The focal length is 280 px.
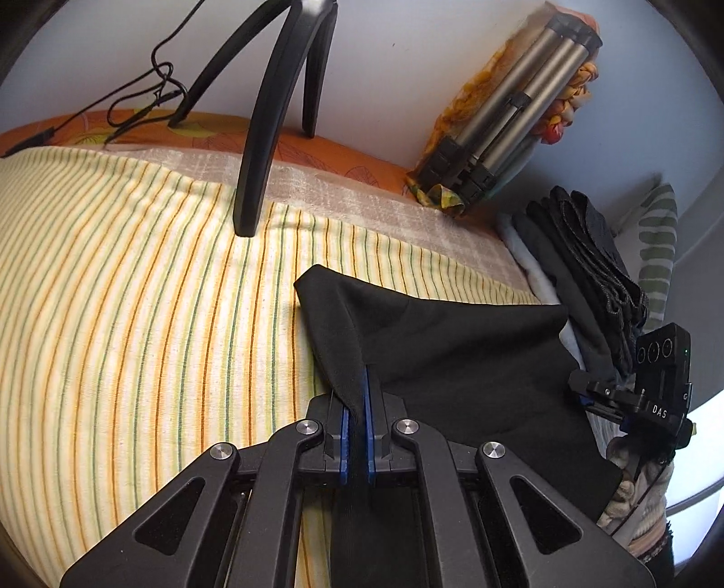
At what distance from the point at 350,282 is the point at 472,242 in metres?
0.183

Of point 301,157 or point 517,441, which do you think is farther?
point 301,157

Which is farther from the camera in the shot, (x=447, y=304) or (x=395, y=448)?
(x=447, y=304)

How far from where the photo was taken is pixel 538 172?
12.35 inches

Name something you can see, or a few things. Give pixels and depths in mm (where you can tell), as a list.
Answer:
- black tripod (272, 136): 116 mm
- black pants (457, 358)
- striped bed sheet (136, 317): 86 mm

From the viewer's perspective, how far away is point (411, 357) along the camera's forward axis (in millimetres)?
139

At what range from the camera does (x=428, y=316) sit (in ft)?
0.498

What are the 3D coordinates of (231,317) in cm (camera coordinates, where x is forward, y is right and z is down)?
(10.8, -5.3, 0.8)

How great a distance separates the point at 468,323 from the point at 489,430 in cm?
6.9

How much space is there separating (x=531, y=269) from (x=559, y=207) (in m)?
0.097

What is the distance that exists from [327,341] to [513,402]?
13.6 cm

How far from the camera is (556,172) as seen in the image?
31.3 centimetres

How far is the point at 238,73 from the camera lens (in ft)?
0.543

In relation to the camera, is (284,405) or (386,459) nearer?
(386,459)

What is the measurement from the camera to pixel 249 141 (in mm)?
117

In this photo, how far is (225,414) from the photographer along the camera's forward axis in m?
0.087

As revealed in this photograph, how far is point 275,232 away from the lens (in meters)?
0.143

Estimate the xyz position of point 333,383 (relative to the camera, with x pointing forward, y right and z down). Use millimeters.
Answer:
(101, -9, 32)
